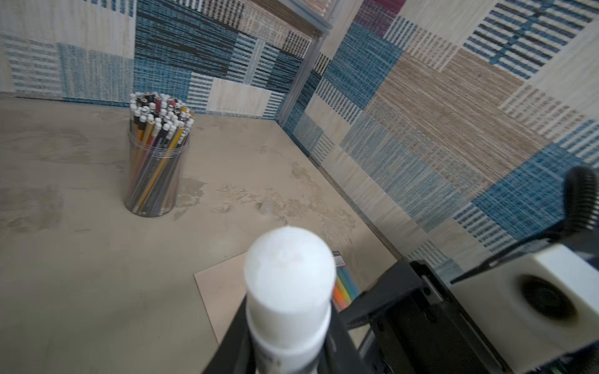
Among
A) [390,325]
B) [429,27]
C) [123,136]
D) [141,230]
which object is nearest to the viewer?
[390,325]

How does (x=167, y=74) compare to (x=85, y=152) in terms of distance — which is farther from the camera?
(x=167, y=74)

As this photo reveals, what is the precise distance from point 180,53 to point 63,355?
603 millimetres

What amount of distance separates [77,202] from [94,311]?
17.0cm

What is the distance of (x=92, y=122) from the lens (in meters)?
0.452

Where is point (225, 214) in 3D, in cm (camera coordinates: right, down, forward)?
(-13.6, 6.9, 45.7)

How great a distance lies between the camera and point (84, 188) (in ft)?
1.162

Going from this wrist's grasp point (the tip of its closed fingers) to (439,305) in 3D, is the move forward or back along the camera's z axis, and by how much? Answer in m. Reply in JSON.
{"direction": "forward", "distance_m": 0.051}

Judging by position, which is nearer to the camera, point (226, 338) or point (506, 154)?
point (226, 338)

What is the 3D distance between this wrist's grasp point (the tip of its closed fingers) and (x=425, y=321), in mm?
124

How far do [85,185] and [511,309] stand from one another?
1.758ft

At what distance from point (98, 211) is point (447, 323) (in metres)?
0.462

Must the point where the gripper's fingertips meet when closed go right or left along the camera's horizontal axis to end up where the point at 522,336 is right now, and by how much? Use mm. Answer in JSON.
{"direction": "right", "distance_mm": 138}

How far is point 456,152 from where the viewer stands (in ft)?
1.857

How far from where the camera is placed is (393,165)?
2.233 ft

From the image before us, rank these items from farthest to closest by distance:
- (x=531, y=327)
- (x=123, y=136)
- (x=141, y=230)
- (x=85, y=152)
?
(x=123, y=136), (x=85, y=152), (x=141, y=230), (x=531, y=327)

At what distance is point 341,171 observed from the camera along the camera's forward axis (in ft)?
2.672

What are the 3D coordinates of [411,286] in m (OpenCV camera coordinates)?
(0.089, 0.071, 0.149)

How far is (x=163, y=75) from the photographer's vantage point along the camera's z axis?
0.574 meters

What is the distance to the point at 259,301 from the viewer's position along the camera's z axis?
0.158 ft

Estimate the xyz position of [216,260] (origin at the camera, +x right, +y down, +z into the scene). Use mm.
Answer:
(-129, 135, 380)

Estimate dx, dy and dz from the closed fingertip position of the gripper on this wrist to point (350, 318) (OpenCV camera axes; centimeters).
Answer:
(4.2, 3.3, 4.1)

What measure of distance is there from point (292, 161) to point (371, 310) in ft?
2.064

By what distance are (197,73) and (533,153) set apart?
34.44 inches

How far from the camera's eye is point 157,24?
497mm

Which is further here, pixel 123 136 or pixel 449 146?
pixel 449 146

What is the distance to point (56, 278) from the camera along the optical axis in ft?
0.870
